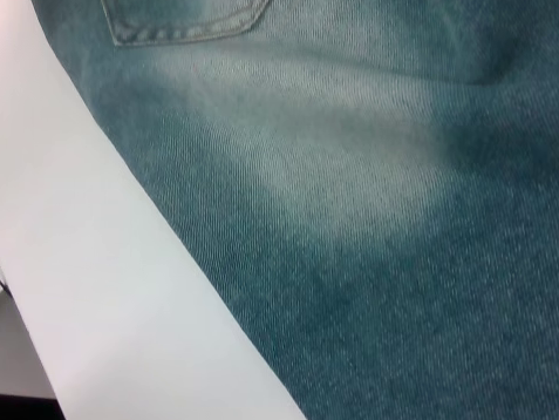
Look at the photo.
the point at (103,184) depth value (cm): 31.7
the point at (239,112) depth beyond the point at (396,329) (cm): 6.1
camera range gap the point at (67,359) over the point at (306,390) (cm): 6.6
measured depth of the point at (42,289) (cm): 32.0
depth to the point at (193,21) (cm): 31.5
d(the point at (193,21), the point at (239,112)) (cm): 5.7
